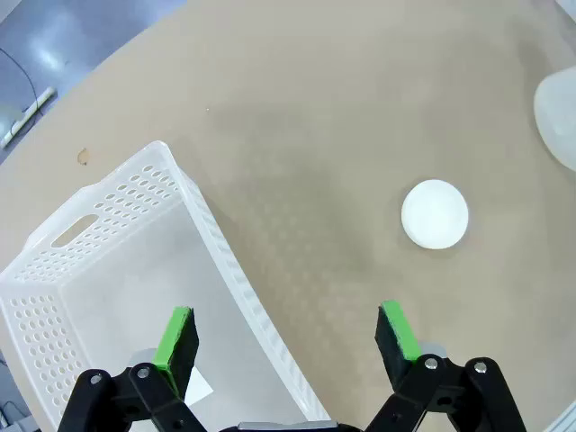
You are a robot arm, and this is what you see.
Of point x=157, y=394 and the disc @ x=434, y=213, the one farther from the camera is the disc @ x=434, y=213.
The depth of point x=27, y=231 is 29cm.
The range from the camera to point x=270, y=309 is 25cm.
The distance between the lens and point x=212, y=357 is 25cm.
